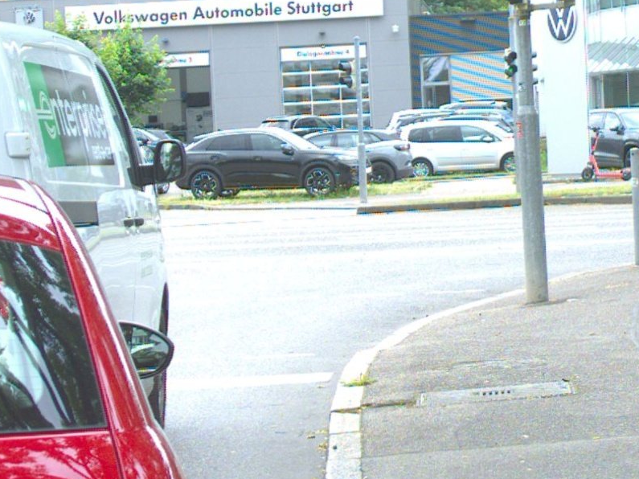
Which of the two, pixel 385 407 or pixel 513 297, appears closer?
pixel 385 407

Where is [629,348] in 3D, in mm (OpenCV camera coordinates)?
(1771, 616, 15707)

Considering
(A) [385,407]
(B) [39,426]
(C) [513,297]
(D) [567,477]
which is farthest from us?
(C) [513,297]

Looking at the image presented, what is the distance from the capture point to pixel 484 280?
23.5 m

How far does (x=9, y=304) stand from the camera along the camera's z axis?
182 inches

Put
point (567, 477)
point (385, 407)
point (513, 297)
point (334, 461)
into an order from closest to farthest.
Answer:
point (567, 477) → point (334, 461) → point (385, 407) → point (513, 297)

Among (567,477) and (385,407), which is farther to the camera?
(385,407)

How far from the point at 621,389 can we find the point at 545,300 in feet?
24.2

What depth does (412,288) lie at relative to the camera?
22.9 metres

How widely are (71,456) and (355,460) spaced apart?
25.4ft

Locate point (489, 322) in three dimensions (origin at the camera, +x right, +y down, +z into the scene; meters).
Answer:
(1.19, 0.58, 19.23)

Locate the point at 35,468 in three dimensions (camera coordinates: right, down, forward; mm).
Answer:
(-453, 363, 4408)

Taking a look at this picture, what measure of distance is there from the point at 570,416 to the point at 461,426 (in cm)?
51

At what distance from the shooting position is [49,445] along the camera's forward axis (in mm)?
4253

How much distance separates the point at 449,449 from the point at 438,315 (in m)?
8.39

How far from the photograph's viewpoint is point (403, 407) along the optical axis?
13560 mm

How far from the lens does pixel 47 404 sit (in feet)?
14.6

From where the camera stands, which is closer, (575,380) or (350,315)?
(575,380)

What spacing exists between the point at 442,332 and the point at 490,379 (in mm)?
4543

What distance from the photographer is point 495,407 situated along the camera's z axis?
524 inches

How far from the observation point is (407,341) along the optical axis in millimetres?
18557

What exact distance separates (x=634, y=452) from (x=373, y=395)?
123 inches

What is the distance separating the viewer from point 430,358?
16168mm
